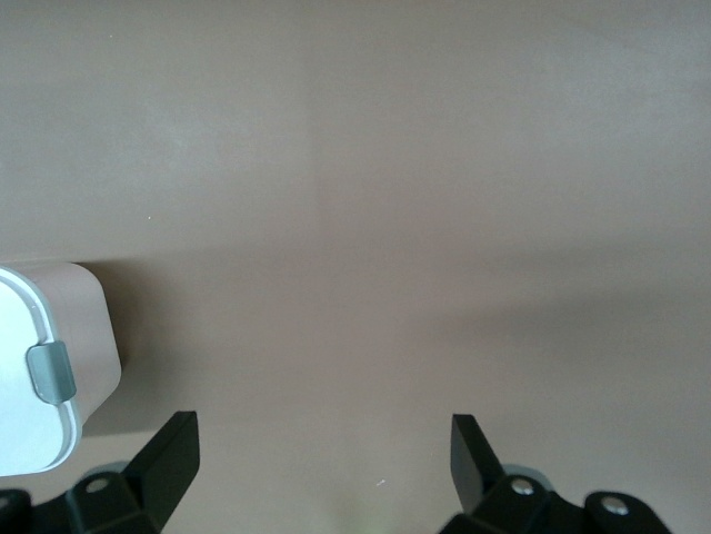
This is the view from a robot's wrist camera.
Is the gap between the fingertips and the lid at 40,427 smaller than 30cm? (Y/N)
N
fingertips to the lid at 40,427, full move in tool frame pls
32.2cm left, then 14.0cm down, then 27.4cm forward
